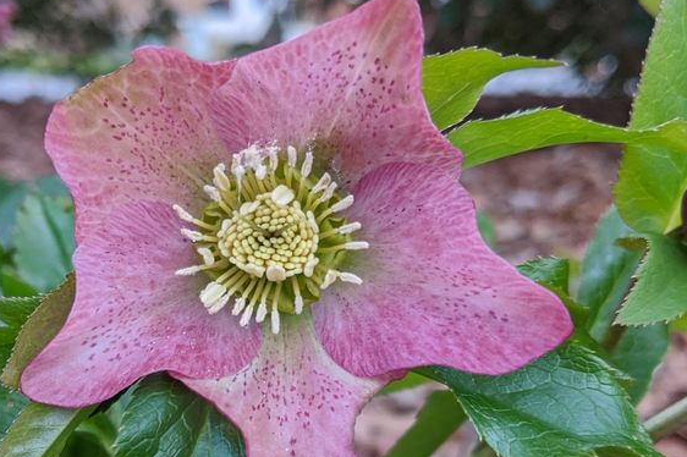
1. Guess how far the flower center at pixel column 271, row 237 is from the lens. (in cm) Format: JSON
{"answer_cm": 14}
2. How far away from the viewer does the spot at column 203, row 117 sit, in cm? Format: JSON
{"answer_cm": 13}
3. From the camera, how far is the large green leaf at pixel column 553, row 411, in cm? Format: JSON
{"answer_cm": 12}
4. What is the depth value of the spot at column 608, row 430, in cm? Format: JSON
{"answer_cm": 12}
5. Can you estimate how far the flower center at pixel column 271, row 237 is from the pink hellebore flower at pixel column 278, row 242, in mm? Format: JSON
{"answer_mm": 1}
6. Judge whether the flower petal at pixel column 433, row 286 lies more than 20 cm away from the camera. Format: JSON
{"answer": false}
